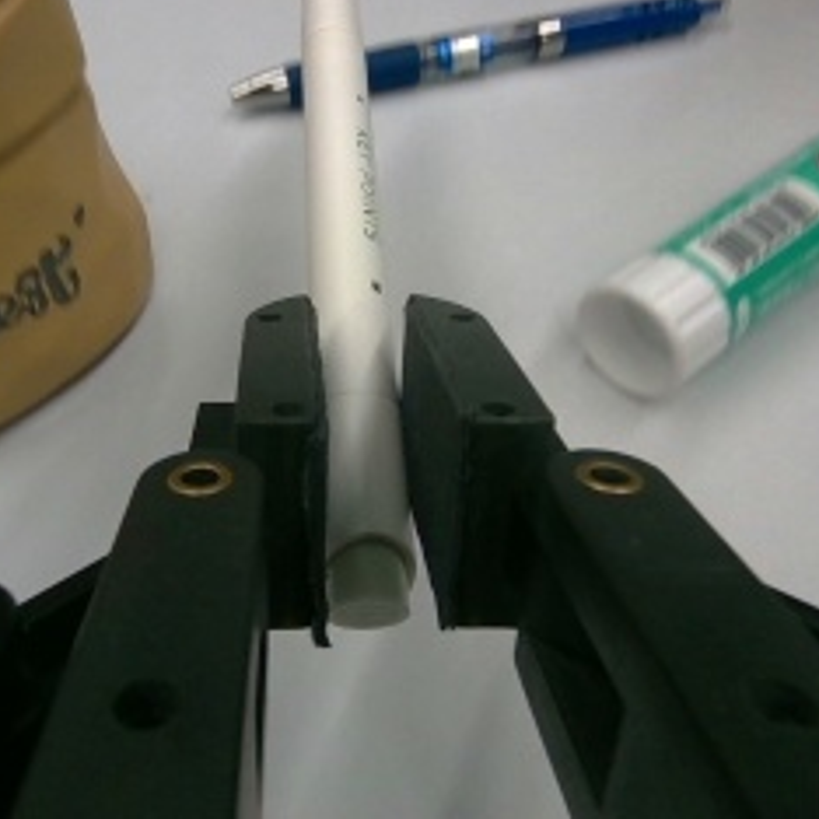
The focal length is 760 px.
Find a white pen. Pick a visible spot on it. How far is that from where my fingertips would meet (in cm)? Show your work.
Where the fingertips would meet: at (371, 413), depth ~ 11.2 cm
White pen: at (344, 309), depth ~ 10.9 cm
Ahead = object depth - fingertip depth = 10.9 - 11.2 = -0.3 cm
Right of the fingertips ~ -0.4 cm
Down from the fingertips ~ -1.5 cm
Straight-line distance = sqrt(ahead**2 + right**2 + down**2) = sqrt((-0.3)**2 + (-0.4)**2 + (-1.5)**2) = 1.6 cm
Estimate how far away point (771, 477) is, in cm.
14.4
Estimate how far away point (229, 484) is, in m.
0.074
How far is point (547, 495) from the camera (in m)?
0.074
